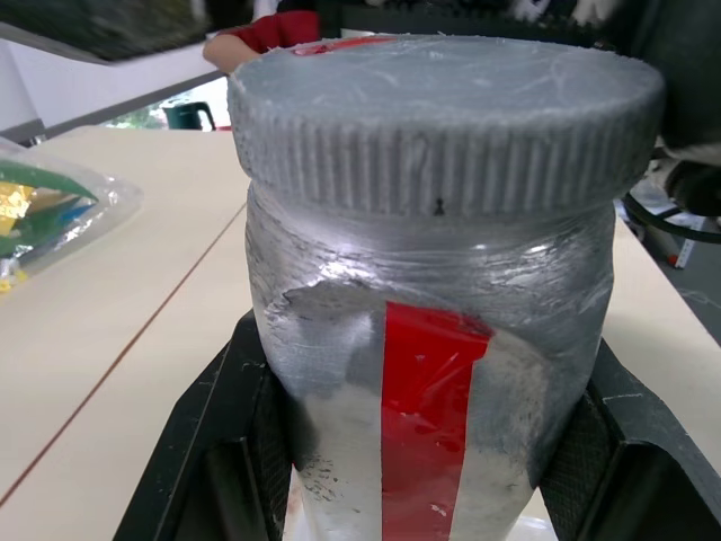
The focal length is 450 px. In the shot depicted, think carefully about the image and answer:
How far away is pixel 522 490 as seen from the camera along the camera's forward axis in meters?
0.071

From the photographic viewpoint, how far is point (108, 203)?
1.250ft

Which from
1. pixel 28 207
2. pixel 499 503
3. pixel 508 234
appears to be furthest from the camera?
pixel 28 207

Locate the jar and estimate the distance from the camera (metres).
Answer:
[434,372], 0.056 metres

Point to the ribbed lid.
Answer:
(446, 117)

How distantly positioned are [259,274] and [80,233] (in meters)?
0.355

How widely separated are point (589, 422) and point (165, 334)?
0.262 meters

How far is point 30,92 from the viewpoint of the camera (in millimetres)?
661

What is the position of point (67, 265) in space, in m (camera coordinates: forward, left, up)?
(0.338, 0.226, 0.004)

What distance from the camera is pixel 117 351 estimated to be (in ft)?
0.856

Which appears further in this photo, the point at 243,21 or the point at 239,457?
the point at 243,21

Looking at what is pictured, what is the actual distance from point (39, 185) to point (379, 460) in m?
0.371

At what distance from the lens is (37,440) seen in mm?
211

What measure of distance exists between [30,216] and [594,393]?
369 mm

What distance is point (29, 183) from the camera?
32.6 centimetres

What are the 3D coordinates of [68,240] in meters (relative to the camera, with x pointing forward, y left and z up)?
(0.335, 0.223, 0.023)

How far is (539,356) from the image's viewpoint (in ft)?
0.184

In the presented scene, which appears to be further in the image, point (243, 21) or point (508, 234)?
point (243, 21)

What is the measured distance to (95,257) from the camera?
0.348 metres
